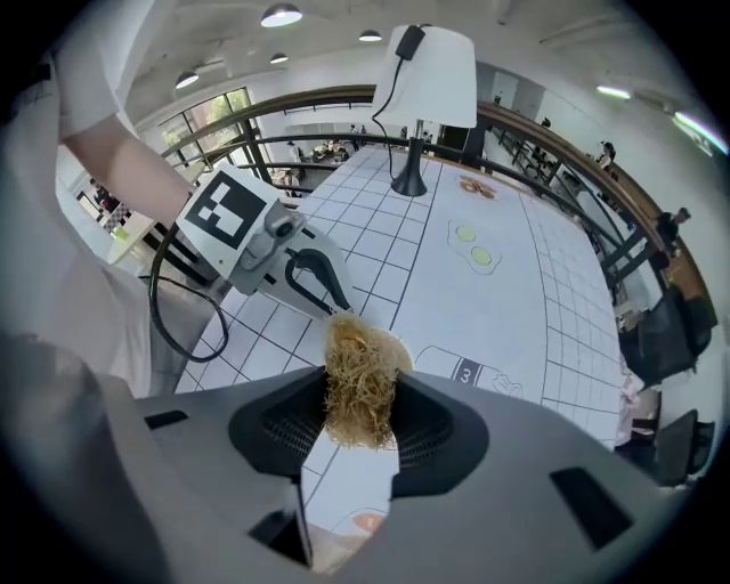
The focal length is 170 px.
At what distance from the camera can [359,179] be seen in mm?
457

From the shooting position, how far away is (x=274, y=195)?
138 mm

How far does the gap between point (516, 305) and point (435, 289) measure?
0.556 ft

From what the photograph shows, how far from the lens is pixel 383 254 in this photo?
0.32 meters

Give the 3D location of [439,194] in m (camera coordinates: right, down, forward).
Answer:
(0.215, -0.253, 0.418)

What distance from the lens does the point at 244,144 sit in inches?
31.64

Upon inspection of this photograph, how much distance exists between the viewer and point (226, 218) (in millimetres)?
117

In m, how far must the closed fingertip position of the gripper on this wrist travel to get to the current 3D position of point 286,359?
0.17

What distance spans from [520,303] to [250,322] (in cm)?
49.7

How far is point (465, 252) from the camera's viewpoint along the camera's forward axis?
12.63 inches

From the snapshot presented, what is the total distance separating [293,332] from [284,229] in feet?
0.54

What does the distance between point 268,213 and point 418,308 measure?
0.24 metres

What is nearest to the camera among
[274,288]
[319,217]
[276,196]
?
[276,196]

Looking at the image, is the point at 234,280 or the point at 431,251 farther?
the point at 431,251

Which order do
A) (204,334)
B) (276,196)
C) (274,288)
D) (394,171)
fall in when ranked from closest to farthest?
(276,196), (274,288), (204,334), (394,171)

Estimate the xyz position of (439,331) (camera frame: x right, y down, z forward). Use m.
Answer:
(0.122, 0.070, 0.251)

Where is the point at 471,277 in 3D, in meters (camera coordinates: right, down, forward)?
(0.208, -0.016, 0.293)

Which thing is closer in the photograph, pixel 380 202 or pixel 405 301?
pixel 405 301

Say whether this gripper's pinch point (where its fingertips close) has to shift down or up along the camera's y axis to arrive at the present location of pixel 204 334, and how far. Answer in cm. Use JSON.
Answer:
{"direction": "down", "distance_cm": 3.8}

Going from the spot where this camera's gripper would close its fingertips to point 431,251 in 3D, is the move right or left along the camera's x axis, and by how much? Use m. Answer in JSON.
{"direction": "right", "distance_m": 0.146}

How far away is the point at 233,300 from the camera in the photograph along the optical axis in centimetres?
28.5

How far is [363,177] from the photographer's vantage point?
46.3 cm

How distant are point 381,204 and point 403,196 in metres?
0.07

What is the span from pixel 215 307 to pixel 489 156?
17.081 ft

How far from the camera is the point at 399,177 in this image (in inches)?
16.15

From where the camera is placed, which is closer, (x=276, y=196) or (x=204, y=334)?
(x=276, y=196)

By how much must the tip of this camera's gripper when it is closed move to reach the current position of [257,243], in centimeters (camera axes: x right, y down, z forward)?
(-9.2, -9.4, 4.1)
